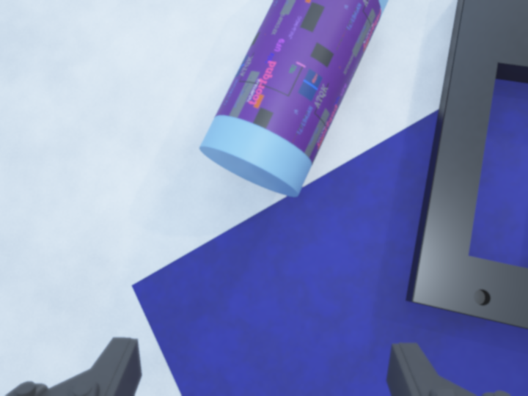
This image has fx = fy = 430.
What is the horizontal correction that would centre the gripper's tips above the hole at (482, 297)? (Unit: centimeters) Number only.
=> 9
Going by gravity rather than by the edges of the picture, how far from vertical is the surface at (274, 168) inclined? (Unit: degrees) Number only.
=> 53
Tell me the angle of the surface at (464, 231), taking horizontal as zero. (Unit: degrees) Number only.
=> 0
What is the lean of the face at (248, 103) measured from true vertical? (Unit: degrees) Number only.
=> 75
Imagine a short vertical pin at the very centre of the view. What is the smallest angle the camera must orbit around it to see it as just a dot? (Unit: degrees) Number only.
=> 14
